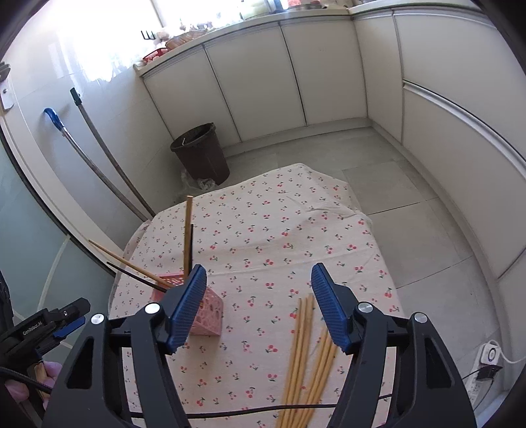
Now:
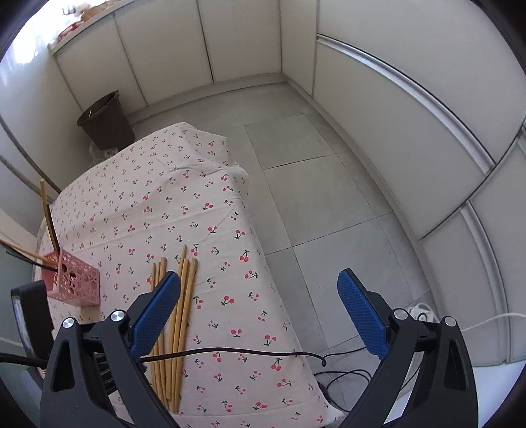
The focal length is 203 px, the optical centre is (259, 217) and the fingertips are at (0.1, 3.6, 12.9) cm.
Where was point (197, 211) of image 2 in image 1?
[342, 252]
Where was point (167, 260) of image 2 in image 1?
[314, 296]
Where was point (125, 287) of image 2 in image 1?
[260, 320]
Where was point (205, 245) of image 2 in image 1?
[353, 283]
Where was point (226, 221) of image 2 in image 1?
[370, 262]
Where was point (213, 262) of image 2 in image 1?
[361, 299]
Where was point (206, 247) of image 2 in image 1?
[355, 284]
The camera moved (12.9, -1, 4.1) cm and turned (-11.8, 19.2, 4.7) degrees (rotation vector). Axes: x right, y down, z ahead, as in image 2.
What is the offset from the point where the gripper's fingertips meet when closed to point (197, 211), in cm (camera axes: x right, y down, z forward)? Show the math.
In image 1: (342, 252)
Lens distortion: too large to triangulate
Depth ~ 32.0 cm
Right of the camera ~ -10.2 cm
Down from the camera ~ -0.9 cm
From the fingertips = (right, down, depth) - fingertips = (-10.2, -0.9, 32.0) - (0.1, 3.6, 12.9) = (-10.3, -4.5, 19.1) cm
Is that point where the fingertips would close? no
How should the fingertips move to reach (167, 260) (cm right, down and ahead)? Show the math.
In image 1: (314, 296)
Lens distortion: too large to triangulate
Depth ~ 28.1 cm
Right of the camera ~ -13.9 cm
Down from the camera ~ 6.6 cm
From the fingertips = (right, down, depth) - fingertips = (-13.9, 6.6, 28.1) - (0.1, 3.6, 12.9) = (-14.0, 3.0, 15.2) cm
Is that point where the fingertips would close? no
